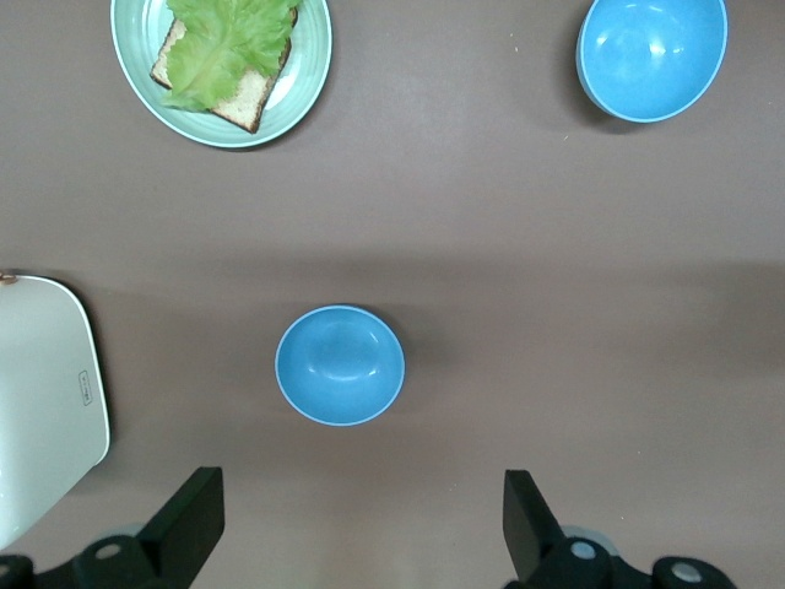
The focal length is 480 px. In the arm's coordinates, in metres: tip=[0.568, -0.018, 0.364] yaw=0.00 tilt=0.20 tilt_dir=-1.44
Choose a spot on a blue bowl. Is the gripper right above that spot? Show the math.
Blue bowl: pixel (339, 358)
Going straight down, the gripper lands at: (377, 260)
Offset right in the image ≈ -0.045 m
Offset up in the image ≈ -0.109 m
Image right, in the arm's axes = (cos(yaw), sin(yaw)) = (cos(0.00), sin(0.00)) = (1.000, 0.000)
Image up, in the arm's axes = (-sin(yaw), cos(yaw)) = (0.000, 1.000)
Move = offset right * image right + offset up * image up = -0.045 * (1.000, 0.000) + (-0.109) * (0.000, 1.000) = (-0.045, -0.109) m
Goal = tip + move = (0.568, -0.018) + (-0.045, -0.109) = (0.523, -0.127) m
Length of the move = sqrt((-0.045)^2 + (-0.109)^2) = 0.118 m
Lined up (within 0.02 m)? 0.118 >= 0.02, so no
